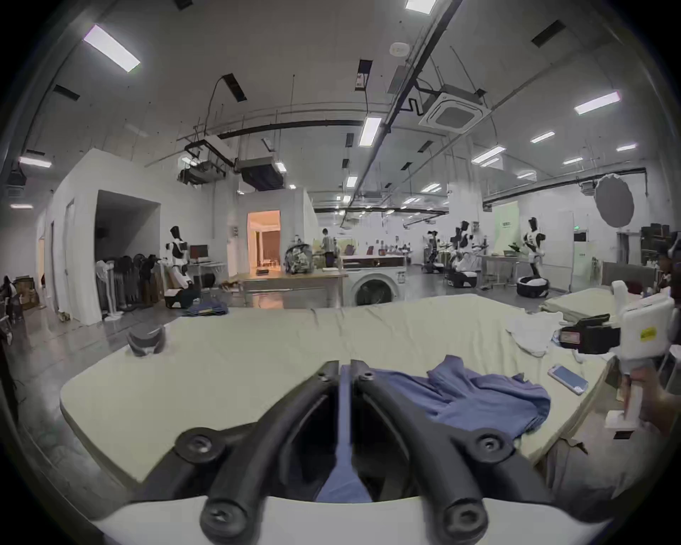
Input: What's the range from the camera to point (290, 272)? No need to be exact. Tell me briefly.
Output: Somewhere near 1.7 m.
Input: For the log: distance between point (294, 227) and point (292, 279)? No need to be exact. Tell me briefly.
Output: approx 5.3 m
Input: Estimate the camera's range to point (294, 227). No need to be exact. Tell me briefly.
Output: Roughly 6.5 m.
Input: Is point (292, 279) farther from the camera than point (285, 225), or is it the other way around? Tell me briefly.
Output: Looks like point (285, 225).
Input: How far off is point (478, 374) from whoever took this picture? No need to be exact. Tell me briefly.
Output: Close to 0.4 m.
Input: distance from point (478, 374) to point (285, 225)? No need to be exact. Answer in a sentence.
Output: They're about 6.7 m apart.
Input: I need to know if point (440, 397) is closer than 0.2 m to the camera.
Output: no
